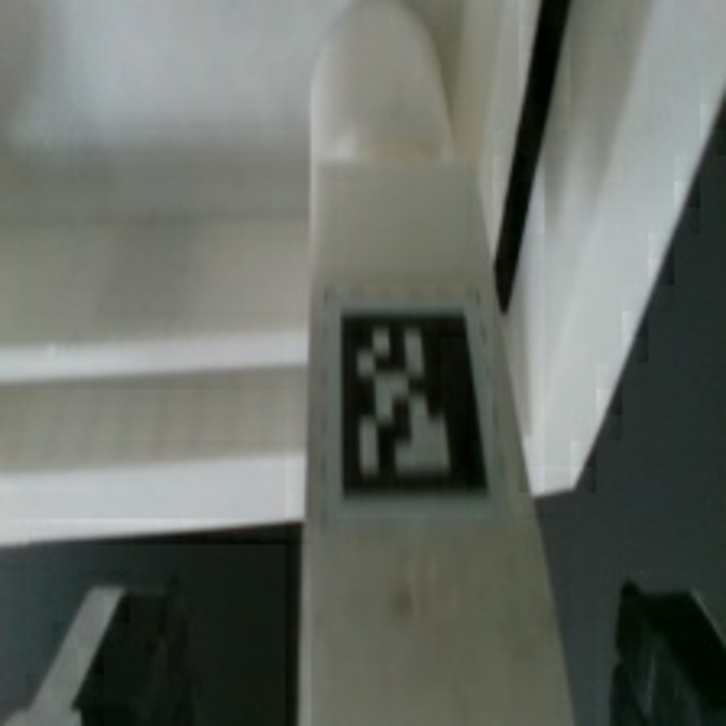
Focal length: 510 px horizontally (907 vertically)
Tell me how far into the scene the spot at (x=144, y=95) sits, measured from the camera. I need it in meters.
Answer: 0.124
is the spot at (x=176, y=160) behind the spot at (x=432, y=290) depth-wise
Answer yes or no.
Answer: yes
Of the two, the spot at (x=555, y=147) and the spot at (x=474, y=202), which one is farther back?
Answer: spot at (x=555, y=147)
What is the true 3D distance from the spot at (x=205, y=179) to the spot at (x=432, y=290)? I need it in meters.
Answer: 0.079
